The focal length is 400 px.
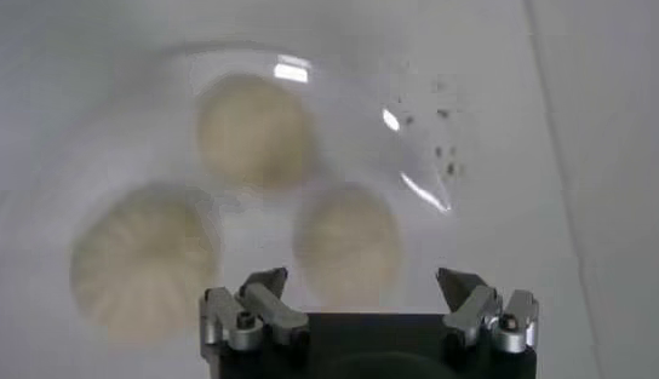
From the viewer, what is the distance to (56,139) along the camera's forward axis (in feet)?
0.82

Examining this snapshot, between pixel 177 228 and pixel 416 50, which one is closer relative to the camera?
pixel 177 228

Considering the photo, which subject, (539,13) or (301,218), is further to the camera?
(539,13)

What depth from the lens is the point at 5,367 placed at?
24.4cm

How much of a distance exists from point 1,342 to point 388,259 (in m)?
0.26

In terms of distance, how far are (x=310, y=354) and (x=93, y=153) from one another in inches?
8.08

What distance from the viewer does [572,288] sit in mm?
391

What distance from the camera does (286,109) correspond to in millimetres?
311

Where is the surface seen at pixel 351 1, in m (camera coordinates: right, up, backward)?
(0.020, 0.165, -0.345)

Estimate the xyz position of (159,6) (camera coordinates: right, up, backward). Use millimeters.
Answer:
(-126, 135, -295)

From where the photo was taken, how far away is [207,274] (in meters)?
0.28

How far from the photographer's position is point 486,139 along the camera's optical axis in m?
0.38

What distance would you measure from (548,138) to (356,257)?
24.6cm

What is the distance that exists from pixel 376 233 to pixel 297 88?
0.13 meters

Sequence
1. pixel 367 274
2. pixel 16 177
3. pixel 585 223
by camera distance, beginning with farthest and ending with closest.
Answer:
1. pixel 585 223
2. pixel 367 274
3. pixel 16 177

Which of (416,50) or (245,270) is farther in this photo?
(416,50)

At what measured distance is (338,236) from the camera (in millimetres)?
317

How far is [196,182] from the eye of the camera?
0.29 meters

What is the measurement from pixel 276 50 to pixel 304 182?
0.338 feet

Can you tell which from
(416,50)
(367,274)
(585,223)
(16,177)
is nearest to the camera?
(16,177)

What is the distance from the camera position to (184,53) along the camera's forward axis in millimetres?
281

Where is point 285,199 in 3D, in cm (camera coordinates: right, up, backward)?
(-3.4, -0.7, -30.7)

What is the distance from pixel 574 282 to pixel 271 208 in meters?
0.32
